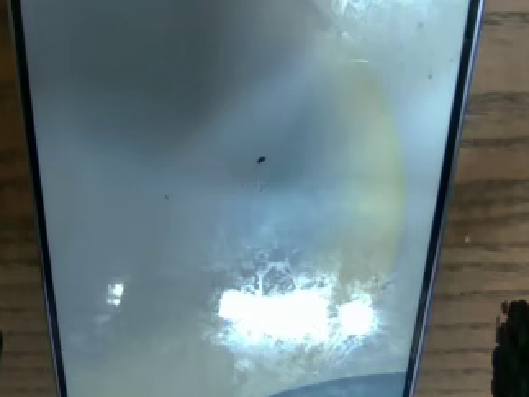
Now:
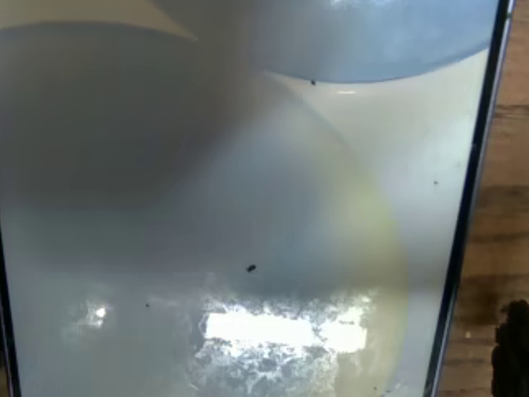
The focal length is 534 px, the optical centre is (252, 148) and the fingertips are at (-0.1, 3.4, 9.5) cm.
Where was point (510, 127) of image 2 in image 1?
[506, 34]
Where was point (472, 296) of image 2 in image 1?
[470, 200]
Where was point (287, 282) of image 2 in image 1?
[293, 175]
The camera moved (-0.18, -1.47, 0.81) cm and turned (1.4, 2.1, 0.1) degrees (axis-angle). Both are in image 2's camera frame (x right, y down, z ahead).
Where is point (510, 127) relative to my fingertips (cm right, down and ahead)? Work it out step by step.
In image 1: (506, 34)
Lens distortion: small
Without the rotation = (506, 34) rotated by (-1.4, -2.1, -0.1) degrees = (481, 49)
Parallax in y = 49 - 127 = -78 px
Pixels from centre = 49 - 148 = -99 px
Depth = (focal length * move down - pixels from centre * move ahead) / parallax = (534 * (-1.47) - (-99) * 0.81) / (-78) = (-784.98 - (-80.19)) / (-78) = -704.79 / (-78) = 9.0 cm
Right of the camera = (x - centre x) * depth / focal length = (510 - 252) * 9.0 / 534 = 4.3 cm
Down from the camera = (y - centre y) * depth / focal length = (127 - 148) * 9.0 / 534 = -0.4 cm
Offset = (right, down, depth) - fingertips = (4.3, -0.4, 9.0) - (-0.1, 3.4, 9.5) = (4.4, -3.8, -0.5) cm
Between the fingers? no
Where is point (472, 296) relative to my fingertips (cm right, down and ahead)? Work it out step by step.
In image 1: (470, 200)
Lens distortion: small
Without the rotation = (470, 200) rotated by (-1.4, -2.1, -0.1) degrees = (448, 212)
Parallax in y = 212 - 296 = -84 px
Pixels from centre = 212 - 148 = 64 px
Depth = (focal length * move down - pixels from centre * move ahead) / parallax = (534 * (-1.47) - 64 * 0.81) / (-84) = (-784.98 - 51.84) / (-84) = -836.82 / (-84) = 10.0 cm
Right of the camera = (x - centre x) * depth / focal length = (472 - 252) * 10.0 / 534 = 4.1 cm
Down from the camera = (y - centre y) * depth / focal length = (296 - 148) * 10.0 / 534 = 2.8 cm
Offset = (right, down, depth) - fingertips = (4.1, 2.8, 10.0) - (-0.1, 3.4, 9.5) = (4.2, -0.6, 0.5) cm
Between the fingers? maybe
